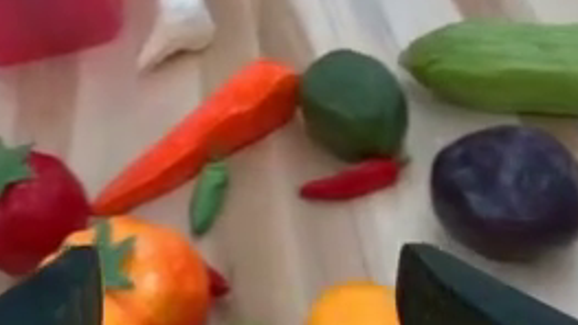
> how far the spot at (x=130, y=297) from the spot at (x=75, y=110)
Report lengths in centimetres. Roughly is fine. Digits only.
22
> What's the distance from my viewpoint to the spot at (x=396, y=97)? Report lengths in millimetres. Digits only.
383
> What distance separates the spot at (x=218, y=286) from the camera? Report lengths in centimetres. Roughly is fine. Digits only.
35
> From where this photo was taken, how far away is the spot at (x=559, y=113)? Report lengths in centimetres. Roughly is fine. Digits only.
40
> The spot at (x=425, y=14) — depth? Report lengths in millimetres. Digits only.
491
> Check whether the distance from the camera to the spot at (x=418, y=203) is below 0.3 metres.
No.
